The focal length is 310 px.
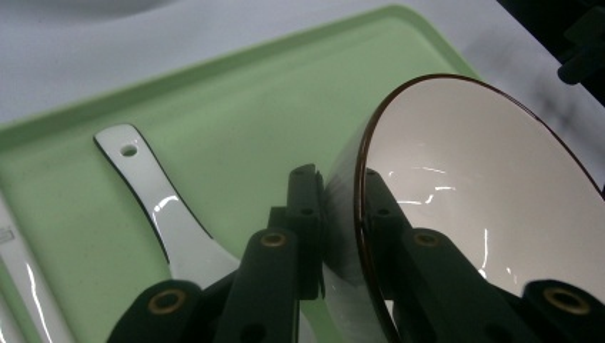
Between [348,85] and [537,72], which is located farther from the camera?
[537,72]

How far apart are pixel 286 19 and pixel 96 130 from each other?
15.2cm

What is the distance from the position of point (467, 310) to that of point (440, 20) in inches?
13.65

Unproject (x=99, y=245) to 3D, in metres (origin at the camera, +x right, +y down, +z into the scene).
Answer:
(-0.079, 0.029, 0.120)

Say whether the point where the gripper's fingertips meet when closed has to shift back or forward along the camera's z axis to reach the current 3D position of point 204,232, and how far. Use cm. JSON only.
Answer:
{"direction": "forward", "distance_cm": 2.4}

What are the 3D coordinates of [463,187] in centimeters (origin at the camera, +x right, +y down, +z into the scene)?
(8.8, 0.9, 16.9)

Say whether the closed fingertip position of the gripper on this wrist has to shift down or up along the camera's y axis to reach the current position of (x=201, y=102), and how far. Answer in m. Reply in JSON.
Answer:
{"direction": "up", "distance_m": 0.044}

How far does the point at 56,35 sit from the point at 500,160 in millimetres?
234

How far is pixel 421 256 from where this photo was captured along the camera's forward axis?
64 millimetres

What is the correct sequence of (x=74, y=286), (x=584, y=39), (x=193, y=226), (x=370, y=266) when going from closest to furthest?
(x=370, y=266) → (x=74, y=286) → (x=193, y=226) → (x=584, y=39)

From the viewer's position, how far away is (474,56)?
1.032ft

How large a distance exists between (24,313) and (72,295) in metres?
0.013

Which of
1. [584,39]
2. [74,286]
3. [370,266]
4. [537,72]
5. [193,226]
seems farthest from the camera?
[537,72]

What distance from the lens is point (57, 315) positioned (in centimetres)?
10.7

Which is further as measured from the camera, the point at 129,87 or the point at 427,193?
the point at 427,193

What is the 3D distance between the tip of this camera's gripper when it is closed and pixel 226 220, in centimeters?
5.7

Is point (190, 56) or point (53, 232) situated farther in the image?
point (190, 56)

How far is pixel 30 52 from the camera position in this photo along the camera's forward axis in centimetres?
14.4

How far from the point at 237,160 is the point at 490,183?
134 millimetres

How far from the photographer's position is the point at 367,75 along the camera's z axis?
231 mm

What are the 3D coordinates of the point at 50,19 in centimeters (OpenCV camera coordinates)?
(-12.7, -7.7, 15.5)

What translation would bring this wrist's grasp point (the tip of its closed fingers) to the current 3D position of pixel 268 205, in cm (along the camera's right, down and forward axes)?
(-2.7, 0.9, 4.2)

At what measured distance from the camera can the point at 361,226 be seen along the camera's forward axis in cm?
7.6

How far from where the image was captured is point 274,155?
169mm

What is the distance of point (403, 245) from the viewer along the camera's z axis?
0.068 m

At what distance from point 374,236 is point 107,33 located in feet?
0.577

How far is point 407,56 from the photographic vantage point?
0.264 metres
